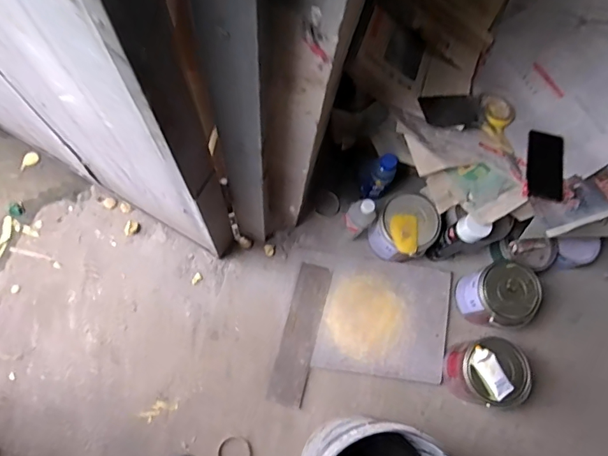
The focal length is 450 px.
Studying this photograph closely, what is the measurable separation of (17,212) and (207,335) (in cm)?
73.4

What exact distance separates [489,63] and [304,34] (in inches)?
29.81

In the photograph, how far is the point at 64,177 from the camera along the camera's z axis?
1.41m

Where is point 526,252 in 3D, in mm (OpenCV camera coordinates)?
(607, 69, 1230)

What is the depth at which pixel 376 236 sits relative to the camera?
119.3 cm

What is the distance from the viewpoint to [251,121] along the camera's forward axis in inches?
27.57

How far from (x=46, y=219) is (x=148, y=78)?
1023 mm

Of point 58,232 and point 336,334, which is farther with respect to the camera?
point 58,232

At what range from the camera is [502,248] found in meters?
1.23

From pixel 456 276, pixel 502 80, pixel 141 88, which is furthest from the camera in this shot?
pixel 456 276

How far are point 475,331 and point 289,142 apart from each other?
0.82m

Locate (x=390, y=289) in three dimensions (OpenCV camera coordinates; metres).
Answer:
(0.237, 0.170, 1.216)

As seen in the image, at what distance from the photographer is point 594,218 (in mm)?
936

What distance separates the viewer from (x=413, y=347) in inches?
46.98

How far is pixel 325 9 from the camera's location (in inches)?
20.24

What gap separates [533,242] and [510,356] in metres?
0.35

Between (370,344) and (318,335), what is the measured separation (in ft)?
0.46

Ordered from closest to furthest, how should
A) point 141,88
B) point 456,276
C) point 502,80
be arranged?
point 141,88, point 502,80, point 456,276

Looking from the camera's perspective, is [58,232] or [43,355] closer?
[43,355]

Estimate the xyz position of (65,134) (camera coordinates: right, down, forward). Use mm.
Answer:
(-525, -205, 984)

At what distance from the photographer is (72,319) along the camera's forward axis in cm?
121.0

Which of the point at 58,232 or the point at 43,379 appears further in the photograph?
the point at 58,232

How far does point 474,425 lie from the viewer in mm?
1187
